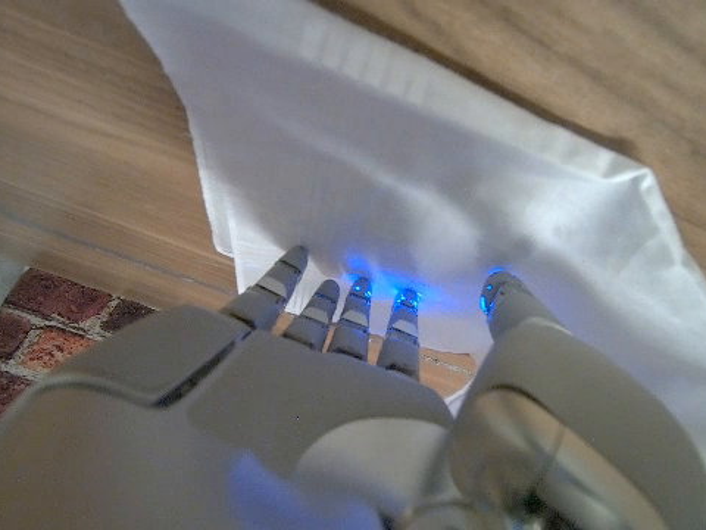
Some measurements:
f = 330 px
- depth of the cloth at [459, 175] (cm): 10.2
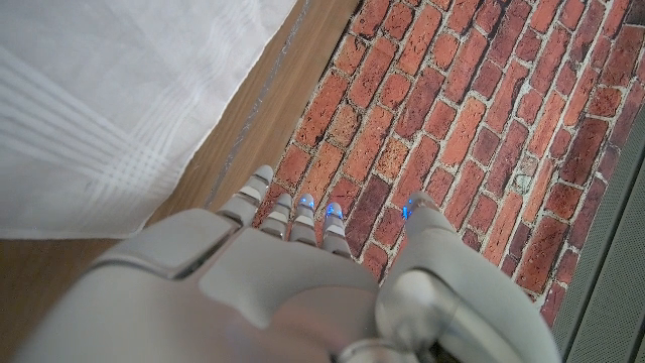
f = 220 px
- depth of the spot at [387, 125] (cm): 55.9
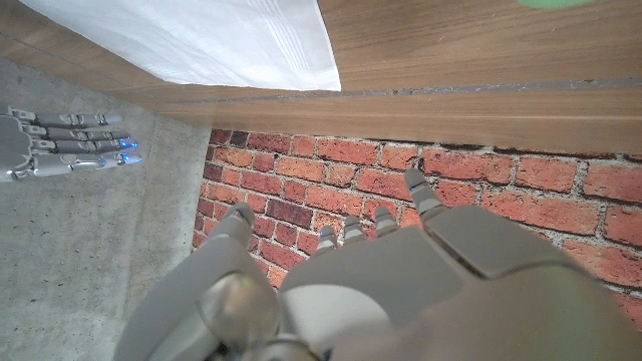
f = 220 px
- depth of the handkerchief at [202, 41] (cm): 29.8
